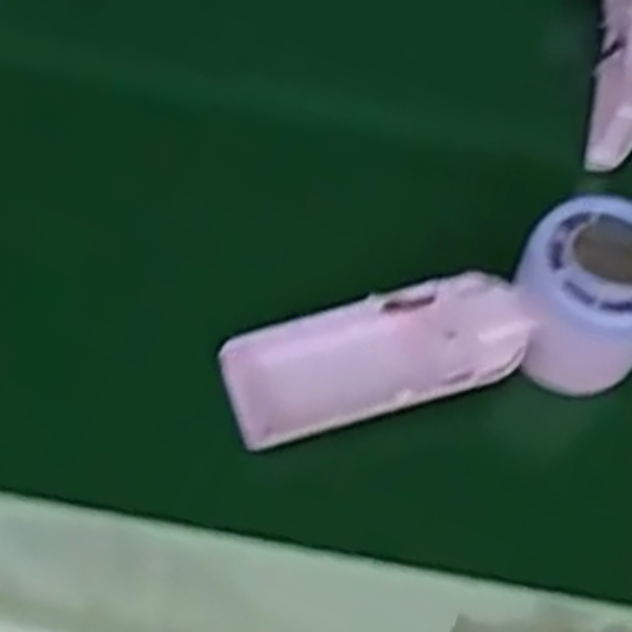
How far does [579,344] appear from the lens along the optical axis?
43.0 centimetres

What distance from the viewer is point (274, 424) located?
421 millimetres

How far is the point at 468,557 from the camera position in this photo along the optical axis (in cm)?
47.6

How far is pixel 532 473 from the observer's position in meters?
0.483

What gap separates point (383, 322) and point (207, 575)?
4.42 inches

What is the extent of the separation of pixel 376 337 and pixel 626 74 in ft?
0.539

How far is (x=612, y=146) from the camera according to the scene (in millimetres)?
498

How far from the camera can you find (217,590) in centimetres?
40.0

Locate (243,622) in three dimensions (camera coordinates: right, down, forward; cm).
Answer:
(-2.4, 10.2, 39.3)

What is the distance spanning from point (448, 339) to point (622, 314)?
0.062 meters

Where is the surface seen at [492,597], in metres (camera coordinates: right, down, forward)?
(0.060, 0.096, 0.408)

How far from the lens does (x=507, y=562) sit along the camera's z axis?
487 mm

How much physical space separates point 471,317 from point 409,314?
0.075 ft

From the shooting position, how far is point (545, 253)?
1.396ft

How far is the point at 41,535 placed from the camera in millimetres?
407

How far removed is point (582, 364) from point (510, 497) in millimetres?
72

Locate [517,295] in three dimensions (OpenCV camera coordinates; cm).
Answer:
(7.4, -0.8, 43.5)

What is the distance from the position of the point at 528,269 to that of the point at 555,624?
12.4 cm
